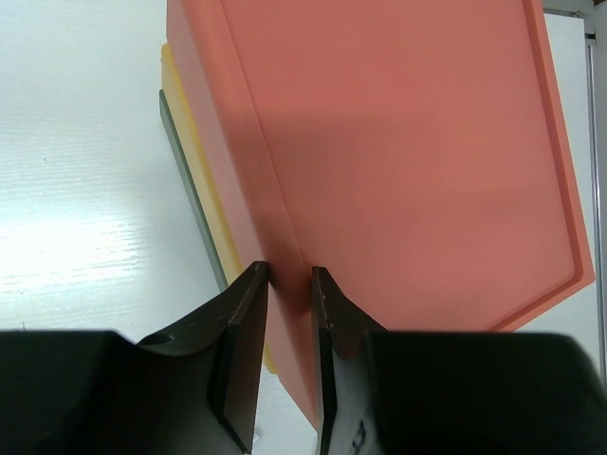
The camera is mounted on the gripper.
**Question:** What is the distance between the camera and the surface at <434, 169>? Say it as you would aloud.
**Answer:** seven inches

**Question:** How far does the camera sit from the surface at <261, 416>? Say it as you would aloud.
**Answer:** fifteen inches

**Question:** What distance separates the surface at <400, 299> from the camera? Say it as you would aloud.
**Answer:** seven inches

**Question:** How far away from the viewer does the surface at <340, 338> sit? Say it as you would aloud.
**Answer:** three inches

